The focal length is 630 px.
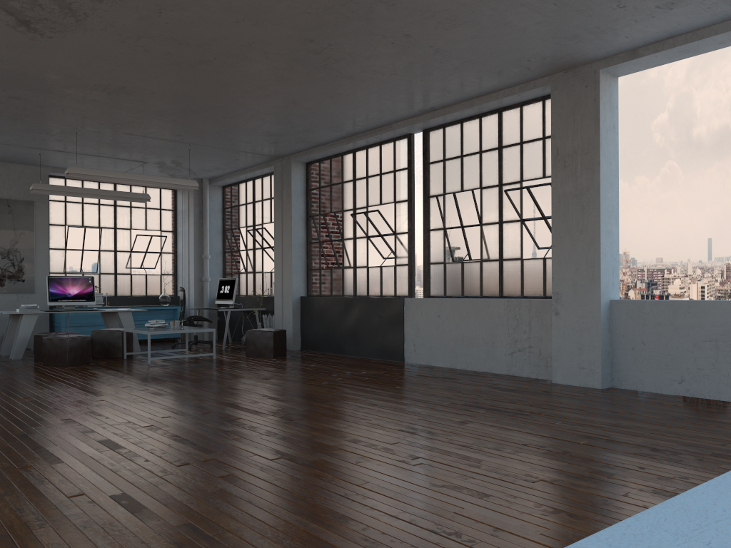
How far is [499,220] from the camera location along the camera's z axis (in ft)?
24.9

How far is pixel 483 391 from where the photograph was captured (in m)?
6.17

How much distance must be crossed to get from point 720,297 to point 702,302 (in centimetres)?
2844

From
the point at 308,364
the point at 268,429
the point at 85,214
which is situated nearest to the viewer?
the point at 268,429

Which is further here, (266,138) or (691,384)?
(266,138)

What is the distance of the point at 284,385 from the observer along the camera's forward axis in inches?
261

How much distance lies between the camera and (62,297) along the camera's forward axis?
33.1ft

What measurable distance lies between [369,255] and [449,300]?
35113mm

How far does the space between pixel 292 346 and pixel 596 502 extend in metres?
7.96

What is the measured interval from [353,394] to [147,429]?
6.85ft

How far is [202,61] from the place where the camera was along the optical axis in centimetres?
625

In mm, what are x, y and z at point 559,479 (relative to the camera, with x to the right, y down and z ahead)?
(1010, 977, 3297)

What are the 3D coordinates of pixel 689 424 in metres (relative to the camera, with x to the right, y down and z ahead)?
(2.37, 0.97, 4.63)

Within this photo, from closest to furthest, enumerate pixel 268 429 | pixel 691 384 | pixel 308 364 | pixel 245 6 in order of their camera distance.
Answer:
pixel 268 429, pixel 245 6, pixel 691 384, pixel 308 364

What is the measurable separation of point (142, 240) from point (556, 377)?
9012mm

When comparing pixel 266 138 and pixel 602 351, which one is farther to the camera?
pixel 266 138

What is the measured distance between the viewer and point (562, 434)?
4.32 m

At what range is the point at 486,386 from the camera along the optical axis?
256 inches

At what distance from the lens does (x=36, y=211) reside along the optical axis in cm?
1132

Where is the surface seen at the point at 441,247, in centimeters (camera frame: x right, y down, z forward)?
(101, -59, 837)

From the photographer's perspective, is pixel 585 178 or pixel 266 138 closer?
pixel 585 178

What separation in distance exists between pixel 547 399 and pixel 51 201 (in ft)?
32.8

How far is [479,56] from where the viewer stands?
616 cm
